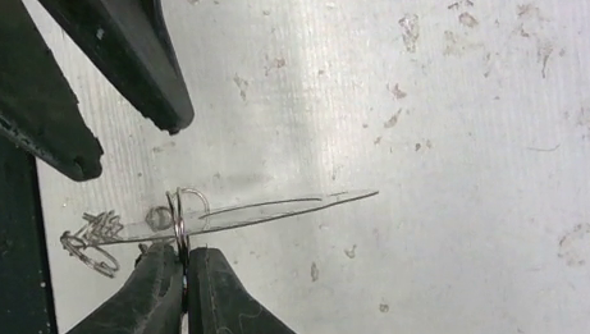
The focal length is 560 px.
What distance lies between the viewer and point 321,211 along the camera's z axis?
32.9 centimetres

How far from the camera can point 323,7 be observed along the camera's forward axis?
1.079 feet

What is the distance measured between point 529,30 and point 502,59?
0.022m

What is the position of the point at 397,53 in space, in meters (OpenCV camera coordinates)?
(0.056, -0.064, 0.333)

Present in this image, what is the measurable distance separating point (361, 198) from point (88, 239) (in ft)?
0.531

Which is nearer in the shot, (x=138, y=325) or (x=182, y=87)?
(x=138, y=325)

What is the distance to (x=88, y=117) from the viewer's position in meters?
0.317

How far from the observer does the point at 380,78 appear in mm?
332

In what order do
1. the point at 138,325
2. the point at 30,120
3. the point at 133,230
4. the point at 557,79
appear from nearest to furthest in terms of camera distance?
the point at 138,325, the point at 30,120, the point at 133,230, the point at 557,79

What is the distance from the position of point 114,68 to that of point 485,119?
0.267 m

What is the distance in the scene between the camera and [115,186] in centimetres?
31.8

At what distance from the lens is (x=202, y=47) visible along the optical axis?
1.059 ft

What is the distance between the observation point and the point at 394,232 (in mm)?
332

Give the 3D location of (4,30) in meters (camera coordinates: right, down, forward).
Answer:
(-0.066, -0.032, 0.119)

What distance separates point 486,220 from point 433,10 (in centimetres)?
12.3

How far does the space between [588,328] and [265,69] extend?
23.4cm

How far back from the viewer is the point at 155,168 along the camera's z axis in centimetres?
32.0

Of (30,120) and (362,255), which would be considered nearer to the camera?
(30,120)

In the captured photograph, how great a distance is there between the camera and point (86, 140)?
13.3 centimetres

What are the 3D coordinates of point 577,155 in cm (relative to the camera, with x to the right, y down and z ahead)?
(15.6, -0.6, 34.2)

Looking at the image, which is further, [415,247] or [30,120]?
[415,247]

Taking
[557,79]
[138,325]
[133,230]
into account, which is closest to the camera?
[138,325]

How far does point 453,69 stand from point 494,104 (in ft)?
0.099
